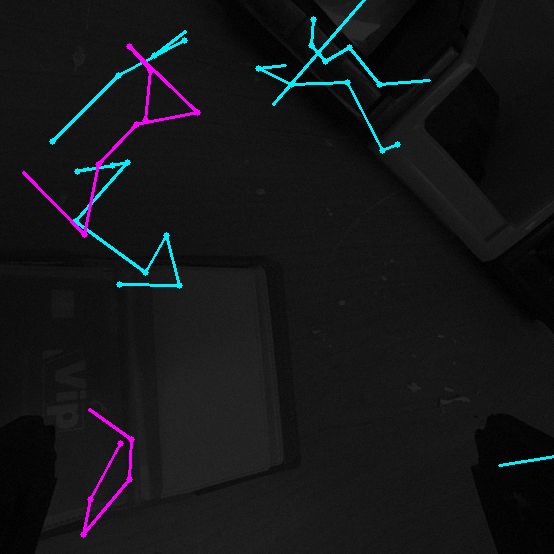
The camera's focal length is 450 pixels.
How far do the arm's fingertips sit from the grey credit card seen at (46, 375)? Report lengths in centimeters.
10.4 centimeters
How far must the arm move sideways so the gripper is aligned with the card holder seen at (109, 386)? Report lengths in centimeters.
5.9 centimeters left
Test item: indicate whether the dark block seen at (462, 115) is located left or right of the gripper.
right
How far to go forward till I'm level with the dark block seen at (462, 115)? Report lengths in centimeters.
29.6 centimeters
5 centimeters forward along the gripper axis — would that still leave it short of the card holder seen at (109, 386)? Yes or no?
yes
